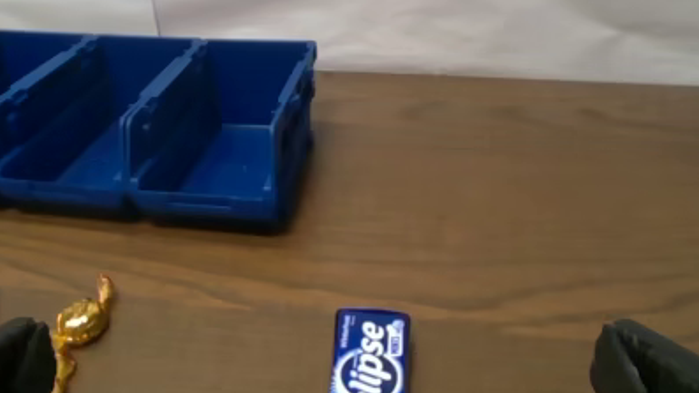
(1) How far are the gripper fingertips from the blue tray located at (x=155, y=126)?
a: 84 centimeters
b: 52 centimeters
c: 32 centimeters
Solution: c: 32 centimeters
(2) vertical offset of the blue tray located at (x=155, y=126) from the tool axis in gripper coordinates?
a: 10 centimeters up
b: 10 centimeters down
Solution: b: 10 centimeters down
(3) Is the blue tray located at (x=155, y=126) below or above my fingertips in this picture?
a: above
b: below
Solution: a: above
